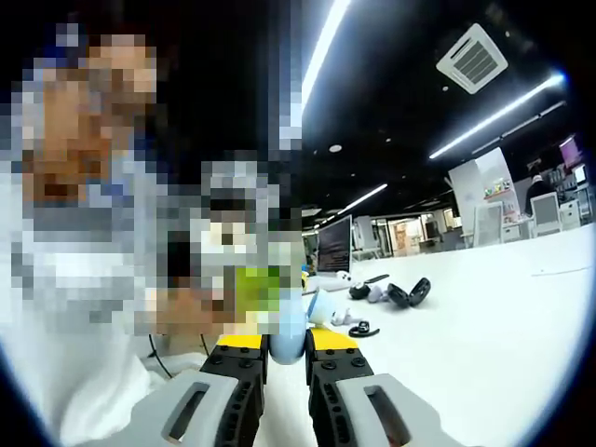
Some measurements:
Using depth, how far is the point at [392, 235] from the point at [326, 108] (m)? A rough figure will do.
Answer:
Looks like 3.99m.
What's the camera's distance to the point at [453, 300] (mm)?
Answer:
Estimated at 254mm.
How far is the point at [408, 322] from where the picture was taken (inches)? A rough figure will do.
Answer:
I'd estimate 10in.
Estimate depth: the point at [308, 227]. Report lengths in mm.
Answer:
Somewhere near 5375mm.
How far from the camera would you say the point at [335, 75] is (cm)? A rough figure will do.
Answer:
It's roughly 159cm from the lens.
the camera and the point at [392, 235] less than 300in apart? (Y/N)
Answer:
Y
